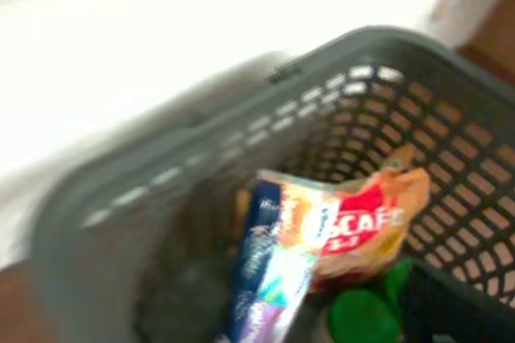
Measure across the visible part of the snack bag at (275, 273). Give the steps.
Actual size: about 7.2 cm
Edges: (236, 264), (309, 281)
Size in pixels = sqrt((309 - 236)^2 + (281 - 264)^2) = 75 px
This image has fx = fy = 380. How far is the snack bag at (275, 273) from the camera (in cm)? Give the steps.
Depth = focal length * actual size / size in pixels = 380 * 7.2 / 75 = 36.5 cm
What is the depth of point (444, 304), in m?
0.079
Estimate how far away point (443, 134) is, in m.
0.412
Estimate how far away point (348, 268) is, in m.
0.420
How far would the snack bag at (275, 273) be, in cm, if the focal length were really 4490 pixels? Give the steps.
Depth = focal length * actual size / size in pixels = 4490 * 7.2 / 75 = 431.0 cm
